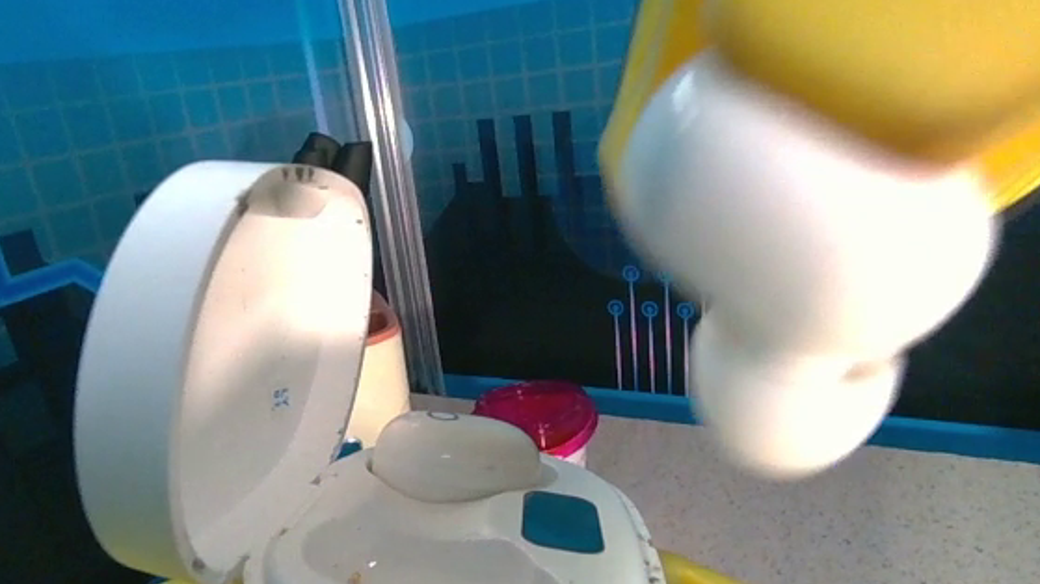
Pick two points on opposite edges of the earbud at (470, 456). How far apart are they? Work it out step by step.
Actual span ≈ 2.0 cm
Opposite edges: (371, 456), (538, 456)
Span in pixels = 538 - 371 = 167 px
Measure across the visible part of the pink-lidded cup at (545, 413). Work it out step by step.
Actual span ≈ 8.5 cm
Opposite edges: (489, 392), (594, 431)
Span in pixels = sqrt((594 - 489)^2 + (431 - 392)^2) = 112 px
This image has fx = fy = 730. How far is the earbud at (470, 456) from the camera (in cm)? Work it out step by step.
Depth = focal length * actual span / span in pixels = 730 * 2.0 / 167 = 8.7 cm
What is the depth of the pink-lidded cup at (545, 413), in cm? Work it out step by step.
Depth = focal length * actual span / span in pixels = 730 * 8.5 / 112 = 55.4 cm
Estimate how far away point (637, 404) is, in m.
0.784
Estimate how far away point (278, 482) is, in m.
0.081
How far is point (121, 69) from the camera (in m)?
0.566
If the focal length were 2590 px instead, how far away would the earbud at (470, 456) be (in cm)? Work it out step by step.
Depth = focal length * actual span / span in pixels = 2590 * 2.0 / 167 = 31.0 cm
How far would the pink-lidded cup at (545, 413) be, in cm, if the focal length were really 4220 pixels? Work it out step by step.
Depth = focal length * actual span / span in pixels = 4220 * 8.5 / 112 = 320.3 cm
